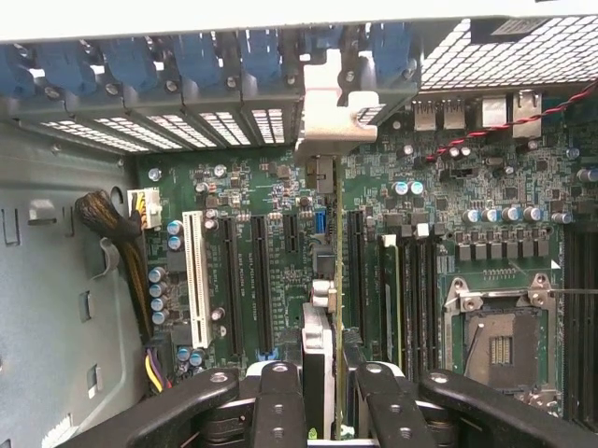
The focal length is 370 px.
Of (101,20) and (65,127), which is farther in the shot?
(65,127)

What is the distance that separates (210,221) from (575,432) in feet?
0.64

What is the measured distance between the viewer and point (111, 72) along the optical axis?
0.11m

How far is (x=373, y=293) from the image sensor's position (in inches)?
9.57

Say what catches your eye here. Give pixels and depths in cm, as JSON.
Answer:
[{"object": "gpu", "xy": [320, 364], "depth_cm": 13.0}]

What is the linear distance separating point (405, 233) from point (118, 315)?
0.18 m

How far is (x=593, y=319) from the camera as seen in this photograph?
0.24 meters

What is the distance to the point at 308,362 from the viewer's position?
130 millimetres

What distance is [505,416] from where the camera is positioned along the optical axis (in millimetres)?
82

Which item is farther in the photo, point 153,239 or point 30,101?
point 153,239

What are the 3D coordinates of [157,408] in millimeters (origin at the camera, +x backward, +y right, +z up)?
(-85, -33, -42)

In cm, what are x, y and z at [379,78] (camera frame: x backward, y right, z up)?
(-12.7, 2.8, 5.2)

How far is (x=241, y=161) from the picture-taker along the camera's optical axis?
236 millimetres

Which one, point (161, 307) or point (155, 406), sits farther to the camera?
point (161, 307)

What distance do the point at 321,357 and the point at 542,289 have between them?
189 millimetres

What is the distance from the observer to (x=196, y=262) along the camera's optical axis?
0.23 m

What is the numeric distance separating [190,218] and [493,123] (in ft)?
0.61

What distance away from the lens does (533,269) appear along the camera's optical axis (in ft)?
0.80
